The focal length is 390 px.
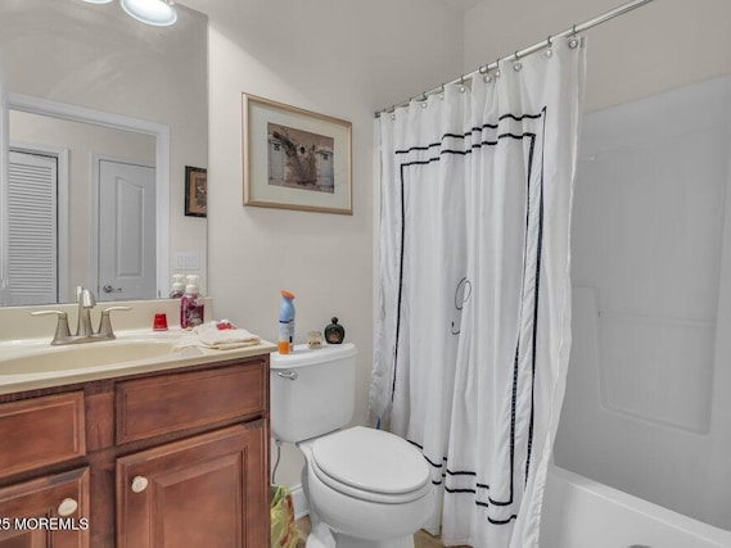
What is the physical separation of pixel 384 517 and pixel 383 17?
2.31m

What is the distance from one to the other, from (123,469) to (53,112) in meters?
1.15

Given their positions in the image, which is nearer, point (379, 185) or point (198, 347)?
point (198, 347)

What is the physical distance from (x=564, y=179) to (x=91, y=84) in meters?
1.64

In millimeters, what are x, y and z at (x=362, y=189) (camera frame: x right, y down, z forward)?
(-12, -443, 2032)

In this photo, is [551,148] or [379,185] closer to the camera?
[551,148]

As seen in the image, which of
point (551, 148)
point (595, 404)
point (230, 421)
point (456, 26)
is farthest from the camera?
point (456, 26)

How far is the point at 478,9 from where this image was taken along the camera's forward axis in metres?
2.37

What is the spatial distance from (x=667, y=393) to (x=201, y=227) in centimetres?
201

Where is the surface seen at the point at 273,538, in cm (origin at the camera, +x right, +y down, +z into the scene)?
(-34, 98, 144)

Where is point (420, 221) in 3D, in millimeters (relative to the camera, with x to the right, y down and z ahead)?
(260, -247, 1815)

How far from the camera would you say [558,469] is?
1.33 metres

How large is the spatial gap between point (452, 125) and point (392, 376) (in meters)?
1.21

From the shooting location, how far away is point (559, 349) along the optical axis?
1.28 m

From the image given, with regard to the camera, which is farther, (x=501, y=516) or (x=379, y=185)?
(x=379, y=185)

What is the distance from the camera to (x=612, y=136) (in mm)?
1755

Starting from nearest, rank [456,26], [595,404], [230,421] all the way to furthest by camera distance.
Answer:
1. [230,421]
2. [595,404]
3. [456,26]

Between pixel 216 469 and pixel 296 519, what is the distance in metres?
0.98

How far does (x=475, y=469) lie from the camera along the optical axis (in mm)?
1537

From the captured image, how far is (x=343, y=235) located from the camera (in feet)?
6.45

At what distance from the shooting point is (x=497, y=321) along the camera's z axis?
1.46 meters

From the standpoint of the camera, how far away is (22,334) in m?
1.21

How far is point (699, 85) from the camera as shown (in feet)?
5.01
